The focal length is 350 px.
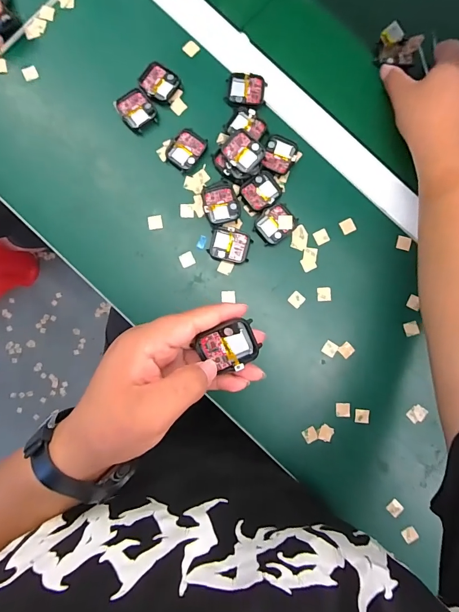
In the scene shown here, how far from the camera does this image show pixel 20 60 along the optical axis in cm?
42.4

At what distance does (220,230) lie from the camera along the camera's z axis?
40.7 cm

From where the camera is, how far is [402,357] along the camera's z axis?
16.50 inches

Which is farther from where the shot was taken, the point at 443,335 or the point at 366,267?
the point at 366,267

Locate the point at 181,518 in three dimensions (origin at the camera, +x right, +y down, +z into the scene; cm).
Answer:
(-3.8, 16.7, 27.8)

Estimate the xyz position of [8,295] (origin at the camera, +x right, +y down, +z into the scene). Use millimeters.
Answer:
(-676, -34, 1081)

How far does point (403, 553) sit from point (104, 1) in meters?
0.733

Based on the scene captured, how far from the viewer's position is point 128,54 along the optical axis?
1.398 feet

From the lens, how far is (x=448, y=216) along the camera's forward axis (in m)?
0.315

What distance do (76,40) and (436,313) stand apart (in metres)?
0.503

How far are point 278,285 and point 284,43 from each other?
0.301m

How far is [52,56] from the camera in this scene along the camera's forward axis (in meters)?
0.424

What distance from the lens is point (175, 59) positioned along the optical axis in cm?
42.3

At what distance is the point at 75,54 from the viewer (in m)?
0.424

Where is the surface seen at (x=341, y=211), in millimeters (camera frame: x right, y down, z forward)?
(132, -112, 417)

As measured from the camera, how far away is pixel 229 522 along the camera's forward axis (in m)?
0.295

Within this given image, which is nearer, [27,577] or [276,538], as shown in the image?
[27,577]

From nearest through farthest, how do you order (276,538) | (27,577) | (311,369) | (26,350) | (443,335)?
(27,577) → (276,538) → (443,335) → (311,369) → (26,350)

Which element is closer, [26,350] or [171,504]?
[171,504]

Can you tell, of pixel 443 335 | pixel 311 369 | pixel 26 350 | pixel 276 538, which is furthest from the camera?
pixel 26 350

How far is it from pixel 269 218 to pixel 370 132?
16.4 centimetres

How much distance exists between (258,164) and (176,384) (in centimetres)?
27.9

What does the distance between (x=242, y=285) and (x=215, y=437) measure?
0.211 m
